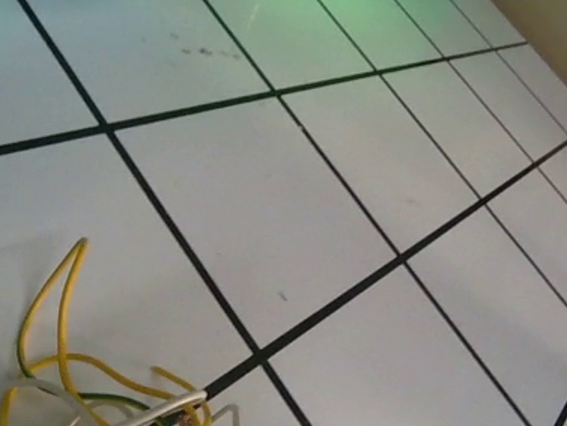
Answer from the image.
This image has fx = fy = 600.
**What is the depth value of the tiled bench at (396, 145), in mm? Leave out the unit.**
328

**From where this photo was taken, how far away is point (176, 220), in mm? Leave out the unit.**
213

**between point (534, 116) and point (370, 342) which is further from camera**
point (534, 116)

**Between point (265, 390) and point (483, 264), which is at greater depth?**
point (483, 264)

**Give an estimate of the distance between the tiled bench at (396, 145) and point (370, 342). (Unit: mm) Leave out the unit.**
132

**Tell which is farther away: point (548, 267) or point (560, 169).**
point (560, 169)

